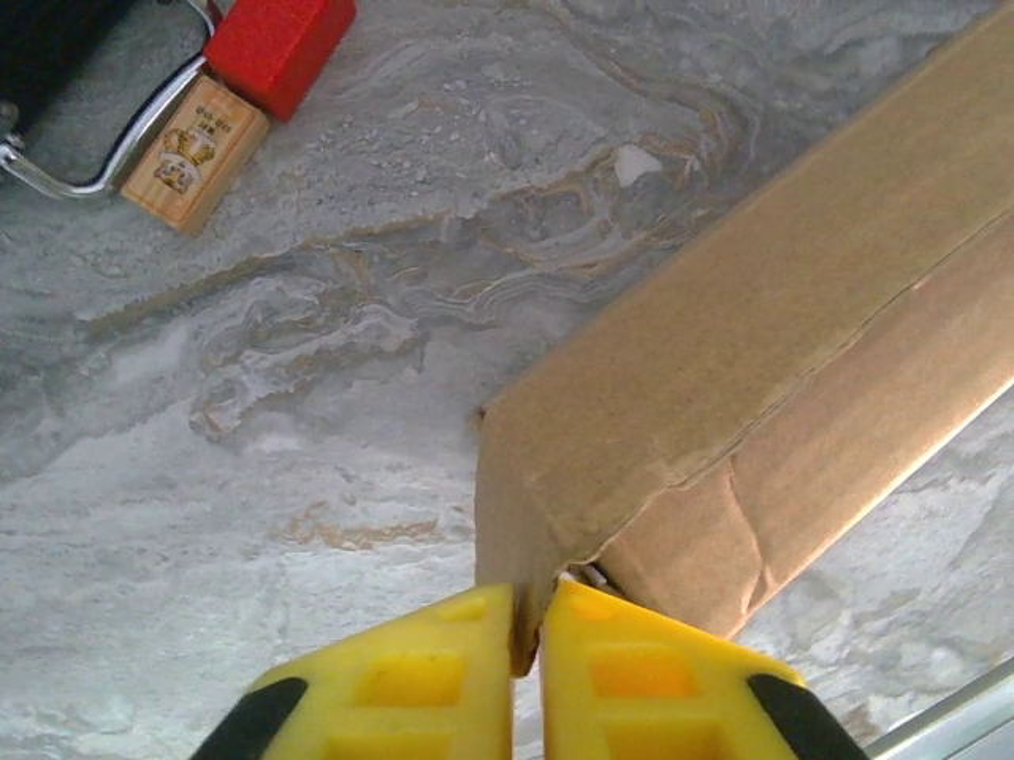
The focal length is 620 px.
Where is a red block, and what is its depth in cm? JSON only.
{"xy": [282, 45], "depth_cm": 24.0}
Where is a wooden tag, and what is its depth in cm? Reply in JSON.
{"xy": [194, 149], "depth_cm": 25.1}
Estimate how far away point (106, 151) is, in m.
0.262
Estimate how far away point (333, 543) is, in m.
0.269
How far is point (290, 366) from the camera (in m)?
0.268
